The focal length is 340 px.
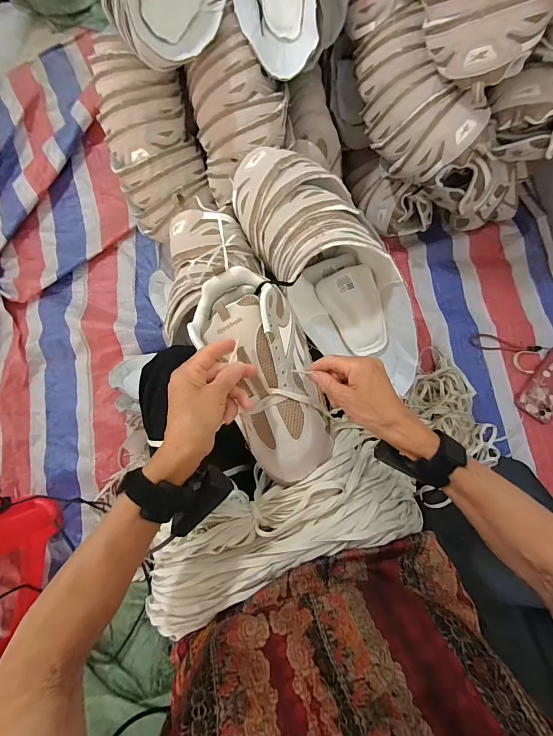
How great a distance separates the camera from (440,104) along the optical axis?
0.539 m

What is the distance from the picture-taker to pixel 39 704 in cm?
22.7

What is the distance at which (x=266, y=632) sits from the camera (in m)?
0.279

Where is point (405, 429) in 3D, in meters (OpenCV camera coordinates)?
(0.125, 0.059, 0.332)

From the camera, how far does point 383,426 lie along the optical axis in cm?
33.7

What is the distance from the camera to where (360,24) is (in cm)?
60.4

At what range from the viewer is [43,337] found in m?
0.811

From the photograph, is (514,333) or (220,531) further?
(514,333)

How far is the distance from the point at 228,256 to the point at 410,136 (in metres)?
0.370

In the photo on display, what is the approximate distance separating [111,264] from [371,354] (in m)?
0.687

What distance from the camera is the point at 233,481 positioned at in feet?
1.418

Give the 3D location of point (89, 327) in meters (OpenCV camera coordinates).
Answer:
(-0.434, -0.093, 0.794)

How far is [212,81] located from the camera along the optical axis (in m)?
0.573

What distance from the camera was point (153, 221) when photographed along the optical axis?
0.653 metres

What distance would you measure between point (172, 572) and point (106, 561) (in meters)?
0.137

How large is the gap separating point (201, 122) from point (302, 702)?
2.577 feet

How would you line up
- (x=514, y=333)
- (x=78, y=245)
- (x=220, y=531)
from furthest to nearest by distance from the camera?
(x=78, y=245)
(x=514, y=333)
(x=220, y=531)

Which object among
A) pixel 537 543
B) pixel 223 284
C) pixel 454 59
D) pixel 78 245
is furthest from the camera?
pixel 78 245

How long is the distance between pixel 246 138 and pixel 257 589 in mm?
657

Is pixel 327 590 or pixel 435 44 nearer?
pixel 327 590

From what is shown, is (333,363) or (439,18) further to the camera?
(439,18)

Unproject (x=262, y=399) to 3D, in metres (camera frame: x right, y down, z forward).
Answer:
(-0.016, 0.037, 0.394)

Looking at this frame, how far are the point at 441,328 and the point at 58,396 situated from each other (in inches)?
35.48
